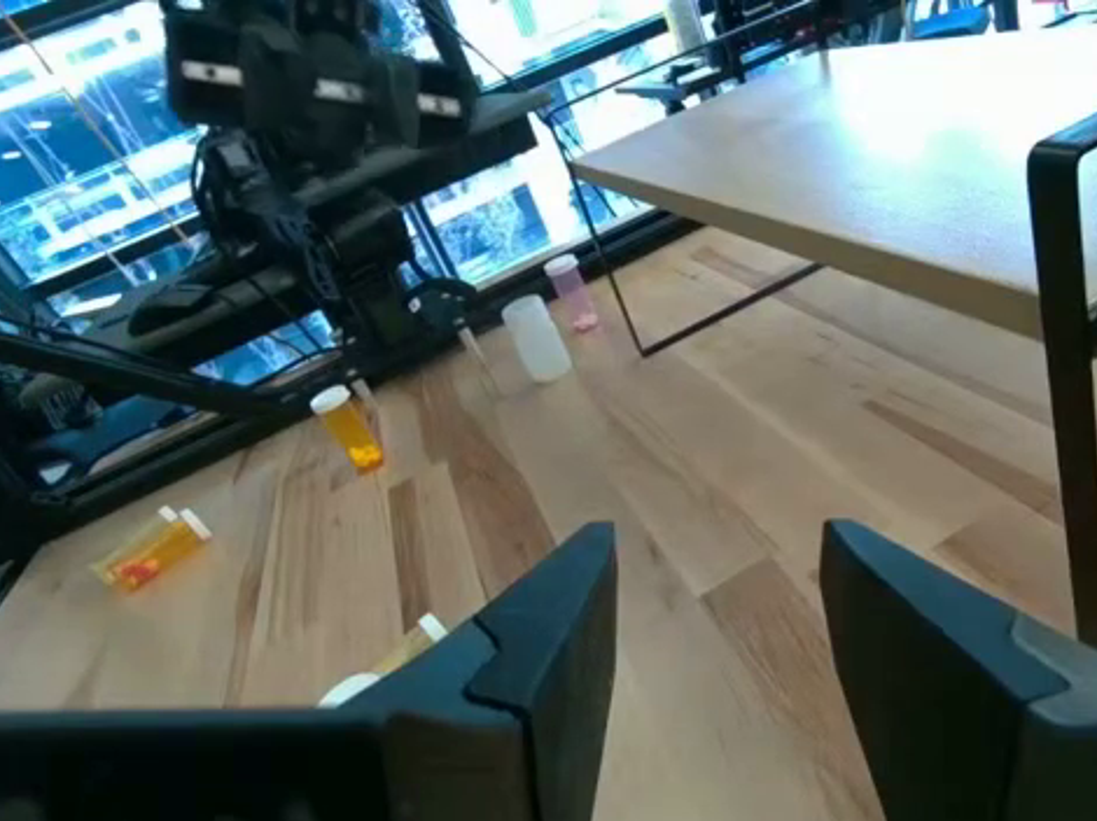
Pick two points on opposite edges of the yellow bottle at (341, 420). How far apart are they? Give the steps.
Actual size ≈ 6.6 cm
Edge pixels: (325, 390), (369, 470)
Size in the image = √((369 - 325)² + (470 - 390)²) = 91 px
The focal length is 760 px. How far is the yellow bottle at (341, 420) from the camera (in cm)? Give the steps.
Depth = focal length × actual size / size in the image = 760 × 6.6 / 91 = 55.1 cm
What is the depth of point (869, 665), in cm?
8.8
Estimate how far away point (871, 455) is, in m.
0.37
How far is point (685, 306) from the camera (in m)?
0.60
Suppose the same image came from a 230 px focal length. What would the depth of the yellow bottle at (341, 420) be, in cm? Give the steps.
Depth = focal length × actual size / size in the image = 230 × 6.6 / 91 = 16.7 cm
